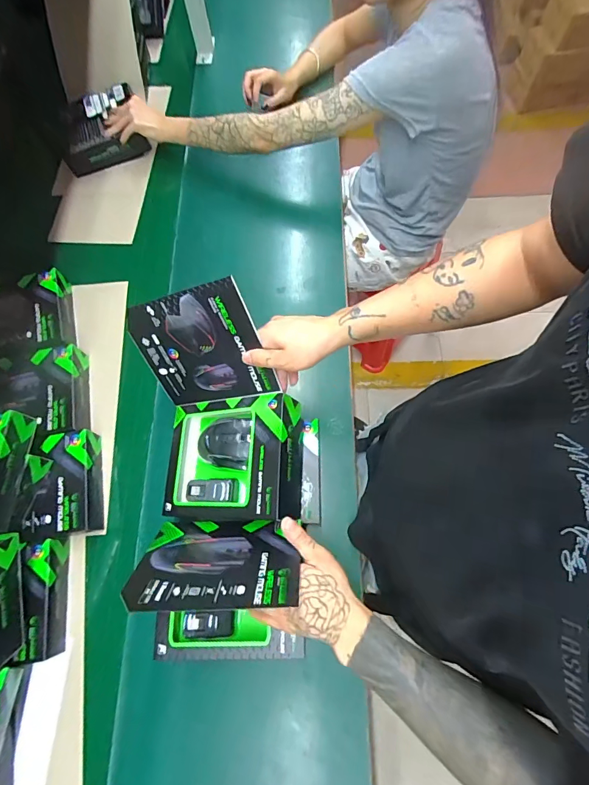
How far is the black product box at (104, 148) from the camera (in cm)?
86.6
